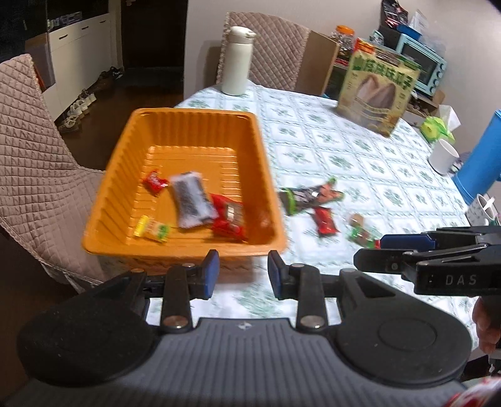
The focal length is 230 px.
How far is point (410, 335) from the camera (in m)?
0.044
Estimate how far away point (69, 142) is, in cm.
146.3
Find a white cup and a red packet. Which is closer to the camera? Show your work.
White cup: at (443, 155), depth ≈ 48.6 cm
Red packet: at (326, 221), depth ≈ 32.4 cm
Compare the depths: 32.4 < 48.6
Answer: red packet
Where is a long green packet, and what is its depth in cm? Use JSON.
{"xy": [308, 196], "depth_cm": 34.6}
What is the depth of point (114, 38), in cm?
203.9
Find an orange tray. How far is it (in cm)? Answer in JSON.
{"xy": [194, 128], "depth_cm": 38.8}
